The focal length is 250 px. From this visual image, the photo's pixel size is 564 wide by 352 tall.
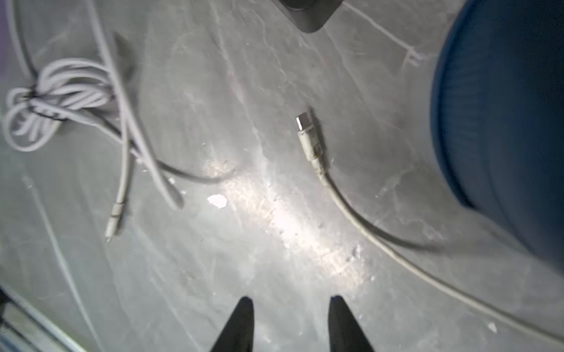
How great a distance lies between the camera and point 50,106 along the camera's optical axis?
15.8 cm

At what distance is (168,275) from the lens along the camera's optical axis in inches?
7.67

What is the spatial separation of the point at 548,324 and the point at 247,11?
0.229 m

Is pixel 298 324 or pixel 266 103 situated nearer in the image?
pixel 266 103

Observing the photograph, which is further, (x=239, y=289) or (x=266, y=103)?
(x=239, y=289)

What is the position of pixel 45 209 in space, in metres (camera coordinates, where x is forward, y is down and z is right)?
(0.212, 0.026, -0.197)

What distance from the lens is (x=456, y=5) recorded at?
4.55 inches

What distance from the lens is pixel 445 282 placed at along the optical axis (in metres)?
0.146

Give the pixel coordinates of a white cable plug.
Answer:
(307, 134)

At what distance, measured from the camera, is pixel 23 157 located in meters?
0.206

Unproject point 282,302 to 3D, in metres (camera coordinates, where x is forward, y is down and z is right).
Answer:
(0.175, 0.080, 0.001)

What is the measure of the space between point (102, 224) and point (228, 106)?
14.1 cm

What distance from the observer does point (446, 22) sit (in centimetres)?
11.8

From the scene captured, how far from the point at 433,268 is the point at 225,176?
133 mm

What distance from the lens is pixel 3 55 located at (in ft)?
0.604

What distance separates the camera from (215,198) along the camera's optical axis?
0.559 feet

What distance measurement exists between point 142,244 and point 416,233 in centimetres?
19.0

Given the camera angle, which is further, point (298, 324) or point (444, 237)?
point (298, 324)
